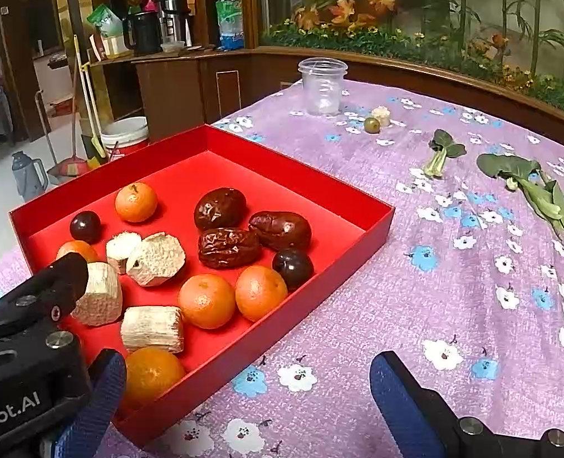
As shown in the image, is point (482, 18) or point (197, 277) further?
point (482, 18)

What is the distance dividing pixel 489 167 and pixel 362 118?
0.697 feet

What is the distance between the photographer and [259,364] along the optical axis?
0.600ft

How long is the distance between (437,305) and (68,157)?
247.7cm

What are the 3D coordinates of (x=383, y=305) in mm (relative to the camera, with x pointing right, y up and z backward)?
(70, -51, -220)

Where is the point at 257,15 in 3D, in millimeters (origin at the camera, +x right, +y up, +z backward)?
(-85, 966, -1325)

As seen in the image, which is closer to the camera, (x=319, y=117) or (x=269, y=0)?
(x=319, y=117)

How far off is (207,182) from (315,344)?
0.200 m

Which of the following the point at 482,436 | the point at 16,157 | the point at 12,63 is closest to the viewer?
the point at 482,436

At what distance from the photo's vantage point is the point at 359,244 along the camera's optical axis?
226mm

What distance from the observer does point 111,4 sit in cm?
156.5

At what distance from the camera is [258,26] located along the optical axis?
136.5 cm

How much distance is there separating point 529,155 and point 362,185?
1.215 ft

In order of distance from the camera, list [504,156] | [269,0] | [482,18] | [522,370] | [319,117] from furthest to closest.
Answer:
[269,0] > [482,18] > [319,117] > [504,156] > [522,370]

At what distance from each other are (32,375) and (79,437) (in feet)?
0.066

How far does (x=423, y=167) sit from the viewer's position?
38.7cm

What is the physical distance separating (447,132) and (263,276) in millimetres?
459

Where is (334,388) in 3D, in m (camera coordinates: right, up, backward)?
(0.030, -0.086, -0.171)

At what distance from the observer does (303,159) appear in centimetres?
39.5

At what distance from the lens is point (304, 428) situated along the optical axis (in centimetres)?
15.2

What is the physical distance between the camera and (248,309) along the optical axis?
187 millimetres

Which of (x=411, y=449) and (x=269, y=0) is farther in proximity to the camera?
(x=269, y=0)

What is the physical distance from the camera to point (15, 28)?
219.2 centimetres
